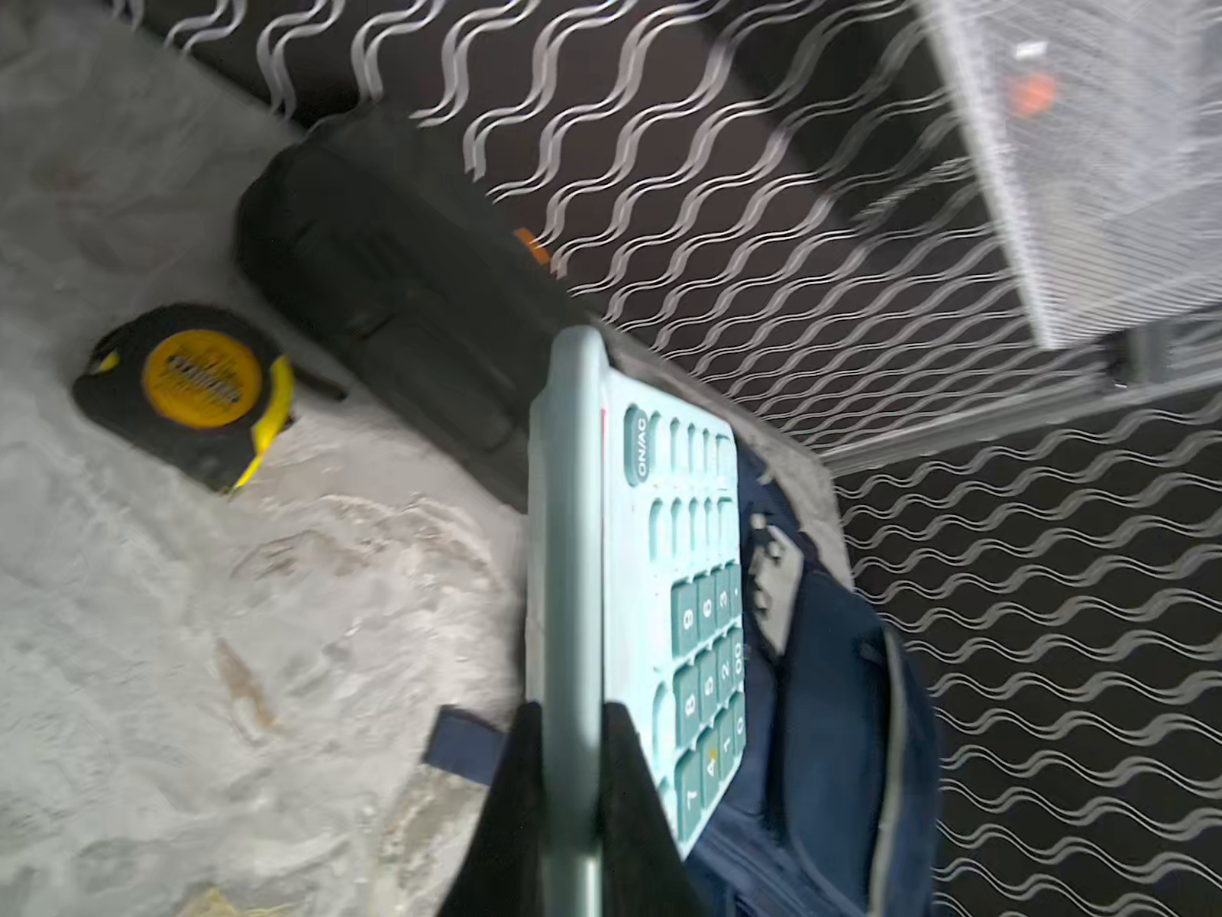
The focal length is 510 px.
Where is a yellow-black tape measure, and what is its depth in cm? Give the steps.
Position in the image: (190, 393)
Endpoints: (152, 454), (236, 312)
Size in pixels = √((236 − 152)² + (454 − 312)²) = 165 px
Physical size ≈ 7.3 cm
Depth = focal length × physical size / size in pixels = 510 × 7.3 / 165 = 22.6 cm
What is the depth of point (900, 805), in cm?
40.7
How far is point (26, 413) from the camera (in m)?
0.208
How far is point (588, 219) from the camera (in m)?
0.435
